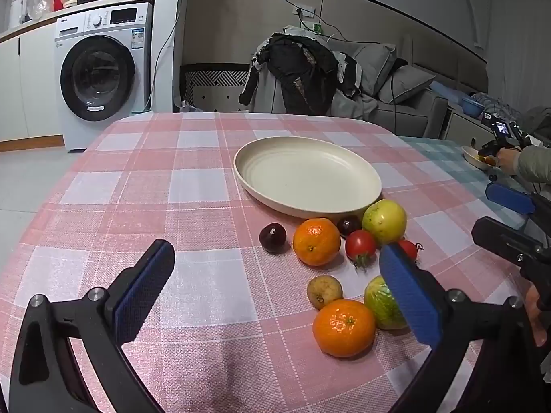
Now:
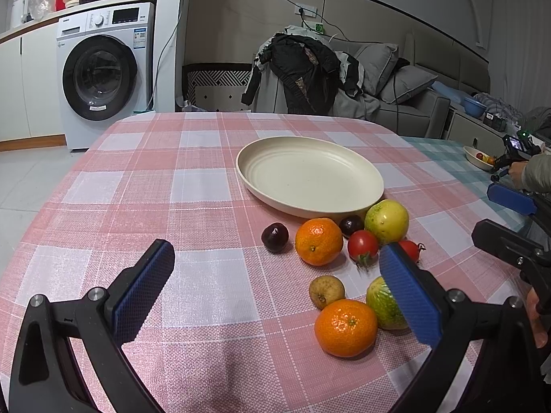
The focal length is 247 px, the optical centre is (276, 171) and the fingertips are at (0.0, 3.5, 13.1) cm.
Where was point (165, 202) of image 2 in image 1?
[163, 203]
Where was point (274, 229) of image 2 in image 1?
[272, 229]
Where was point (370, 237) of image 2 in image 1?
[367, 237]
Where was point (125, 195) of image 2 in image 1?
[123, 195]
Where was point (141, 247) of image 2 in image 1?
[140, 247]
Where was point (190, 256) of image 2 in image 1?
[188, 256]
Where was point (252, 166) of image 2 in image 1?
[249, 167]
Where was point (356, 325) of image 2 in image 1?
[354, 325]
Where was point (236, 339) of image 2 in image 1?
[234, 340]
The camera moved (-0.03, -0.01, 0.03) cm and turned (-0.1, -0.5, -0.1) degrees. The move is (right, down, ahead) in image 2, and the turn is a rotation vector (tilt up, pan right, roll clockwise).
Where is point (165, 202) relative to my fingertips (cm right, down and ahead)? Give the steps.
Match in image 1: (163, 203)
Lens distortion: small
Without the rotation = (163, 203) rotated by (0.1, 0.5, 0.1) degrees = (166, 202)
Shift in x = 166 - 165 = 1 px, too small to triangulate
Depth by eye ≈ 26.5 cm
Right of the camera ≈ -12.9 cm
Down from the camera ≈ 3.6 cm
Offset = (right, down, depth) - fingertips = (-12.9, 3.6, 26.5) - (0.0, 3.5, 13.1) = (-12.9, 0.1, 13.4) cm
If I closed now, would that point be between the fingertips? no
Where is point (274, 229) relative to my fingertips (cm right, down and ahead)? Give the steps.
Match in image 1: (272, 229)
Lens distortion: small
Without the rotation = (272, 229) rotated by (0.1, 0.5, 0.1) degrees = (274, 229)
Shift in x = 274 - 274 = 0 px, too small to triangulate
Depth by eye ≈ 22.3 cm
Right of the camera = (x - centre x) × depth / focal length = (274 - 276) × 22.3 / 247 = -0.2 cm
Down from the camera = (y - centre y) × depth / focal length = (229 - 171) × 22.3 / 247 = 5.2 cm
Offset = (right, down, depth) - fingertips = (-0.2, 5.2, 22.3) - (0.0, 3.5, 13.1) = (-0.2, 1.7, 9.2) cm
If I closed now, would that point be between the fingertips? no
